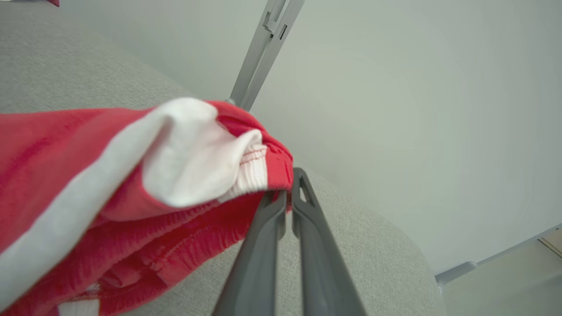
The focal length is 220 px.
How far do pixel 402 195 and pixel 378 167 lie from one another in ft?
0.397

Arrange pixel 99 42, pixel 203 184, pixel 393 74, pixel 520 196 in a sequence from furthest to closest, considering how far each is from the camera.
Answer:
pixel 520 196 → pixel 393 74 → pixel 99 42 → pixel 203 184

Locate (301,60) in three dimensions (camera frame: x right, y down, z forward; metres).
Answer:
(0.052, -0.248, 0.554)

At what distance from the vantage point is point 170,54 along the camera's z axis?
2.143ft

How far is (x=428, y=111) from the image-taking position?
1.730 ft

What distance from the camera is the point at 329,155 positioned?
0.658m

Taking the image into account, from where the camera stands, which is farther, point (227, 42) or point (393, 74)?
point (227, 42)

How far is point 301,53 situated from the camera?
546 mm

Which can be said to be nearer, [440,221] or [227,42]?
[227,42]

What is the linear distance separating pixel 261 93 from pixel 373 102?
306 mm

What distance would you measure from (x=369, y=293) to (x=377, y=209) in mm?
488

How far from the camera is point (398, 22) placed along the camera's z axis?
46.1 centimetres

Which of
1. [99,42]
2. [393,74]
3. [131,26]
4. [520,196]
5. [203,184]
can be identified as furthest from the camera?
[131,26]

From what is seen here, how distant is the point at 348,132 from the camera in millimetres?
607

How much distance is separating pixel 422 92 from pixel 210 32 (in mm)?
569

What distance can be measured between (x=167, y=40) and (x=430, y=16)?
67.9 centimetres

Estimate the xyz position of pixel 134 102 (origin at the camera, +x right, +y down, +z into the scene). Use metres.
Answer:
(-0.192, -0.072, 0.280)

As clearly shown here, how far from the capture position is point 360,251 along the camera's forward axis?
0.300 m

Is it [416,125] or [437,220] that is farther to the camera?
[437,220]

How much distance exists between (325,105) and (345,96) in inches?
2.24

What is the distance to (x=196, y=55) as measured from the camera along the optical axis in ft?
2.079

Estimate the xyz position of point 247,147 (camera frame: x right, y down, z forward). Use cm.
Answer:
(-1.5, -0.4, 9.5)

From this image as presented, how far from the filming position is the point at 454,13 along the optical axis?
0.428 m
